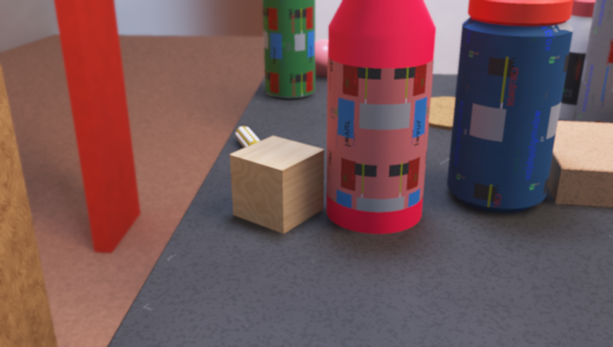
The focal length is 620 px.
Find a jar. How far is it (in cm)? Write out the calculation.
Position in the image: (508, 102)
Opposite edges: (454, 98), (560, 108)
Size in the image = √((560 - 454)² + (108 - 98)²) = 106 px
Real size ≈ 6.3 cm
Depth = focal length · real size / size in the image = 620 · 6.3 / 106 = 36.8 cm
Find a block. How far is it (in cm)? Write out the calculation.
Position in the image: (277, 183)
Opposite edges: (231, 184), (323, 185)
Size in the image = √((323 - 231)² + (185 - 184)²) = 92 px
Real size ≈ 5.9 cm
Depth = focal length · real size / size in the image = 620 · 5.9 / 92 = 39.8 cm
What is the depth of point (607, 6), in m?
0.487
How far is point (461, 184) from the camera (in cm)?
40.7
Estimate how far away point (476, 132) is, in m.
0.387
